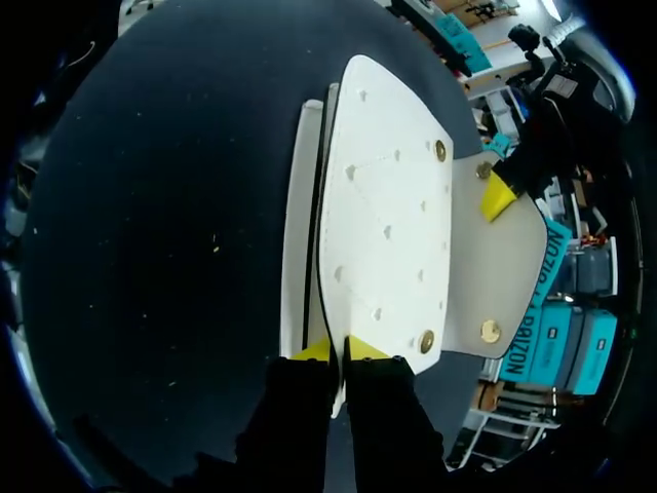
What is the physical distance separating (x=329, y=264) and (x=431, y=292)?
0.331ft

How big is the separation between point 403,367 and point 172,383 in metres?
0.12

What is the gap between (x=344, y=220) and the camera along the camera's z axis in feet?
0.34

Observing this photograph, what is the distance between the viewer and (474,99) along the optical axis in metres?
2.21

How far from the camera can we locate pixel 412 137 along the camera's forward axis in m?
0.13

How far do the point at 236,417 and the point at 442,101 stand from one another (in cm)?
52.8

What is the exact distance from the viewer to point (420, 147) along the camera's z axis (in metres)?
0.14

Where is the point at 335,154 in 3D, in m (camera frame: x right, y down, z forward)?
(-0.002, -0.048, 0.095)

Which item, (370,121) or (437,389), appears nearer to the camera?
(370,121)

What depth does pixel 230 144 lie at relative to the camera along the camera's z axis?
0.341 feet

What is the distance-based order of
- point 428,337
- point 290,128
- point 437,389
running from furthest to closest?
1. point 437,389
2. point 428,337
3. point 290,128

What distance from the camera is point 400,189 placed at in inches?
5.04

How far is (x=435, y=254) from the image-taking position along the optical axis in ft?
0.52

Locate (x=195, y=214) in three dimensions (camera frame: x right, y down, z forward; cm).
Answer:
(-7.5, -2.2, 9.4)

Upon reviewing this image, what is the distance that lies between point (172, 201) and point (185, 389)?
103 millimetres

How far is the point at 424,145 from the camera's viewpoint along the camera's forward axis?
0.464ft

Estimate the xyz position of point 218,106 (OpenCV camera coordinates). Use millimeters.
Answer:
(-76, -93, 96)

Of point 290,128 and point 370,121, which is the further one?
point 290,128

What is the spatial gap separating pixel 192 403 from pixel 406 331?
149mm

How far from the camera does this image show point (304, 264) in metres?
0.13

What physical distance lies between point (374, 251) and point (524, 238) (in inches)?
5.09

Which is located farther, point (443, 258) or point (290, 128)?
point (443, 258)

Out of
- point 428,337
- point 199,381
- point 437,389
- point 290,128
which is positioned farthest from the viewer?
point 437,389
